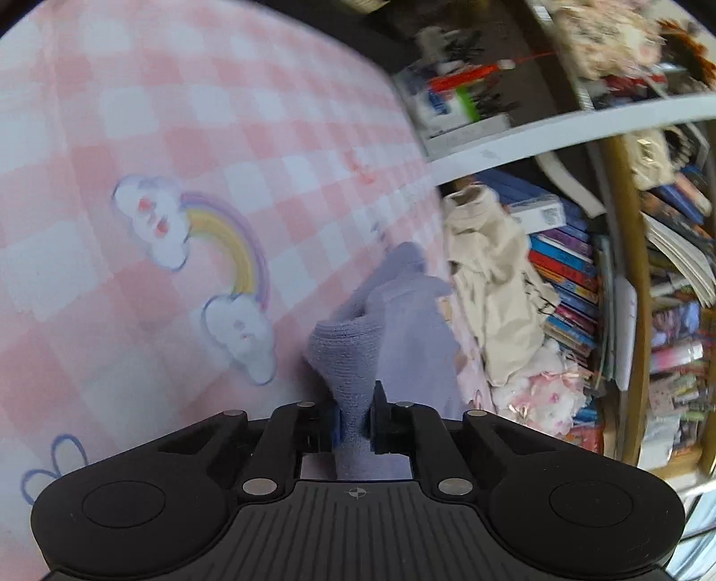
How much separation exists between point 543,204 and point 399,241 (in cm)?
30.7

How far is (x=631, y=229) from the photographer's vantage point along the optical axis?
1.363 feet

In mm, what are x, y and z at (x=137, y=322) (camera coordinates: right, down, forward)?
(-75, 4, 96)

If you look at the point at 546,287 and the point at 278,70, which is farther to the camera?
the point at 546,287

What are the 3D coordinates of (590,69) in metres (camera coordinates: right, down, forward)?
(0.346, -0.360, 0.310)

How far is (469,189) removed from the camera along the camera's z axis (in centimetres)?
44.1

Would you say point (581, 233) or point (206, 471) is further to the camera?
point (581, 233)

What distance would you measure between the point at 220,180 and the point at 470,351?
1.330ft

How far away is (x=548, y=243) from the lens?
1.730ft

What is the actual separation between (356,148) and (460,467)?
27.3 centimetres

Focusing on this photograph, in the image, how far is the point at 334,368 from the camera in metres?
0.130

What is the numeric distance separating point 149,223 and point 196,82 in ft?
0.291

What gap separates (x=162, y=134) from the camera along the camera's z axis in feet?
0.367

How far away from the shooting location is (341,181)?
0.237 metres

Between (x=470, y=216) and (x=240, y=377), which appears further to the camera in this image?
(x=470, y=216)

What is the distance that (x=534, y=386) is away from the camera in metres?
0.509

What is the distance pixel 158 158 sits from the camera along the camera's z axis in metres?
0.110
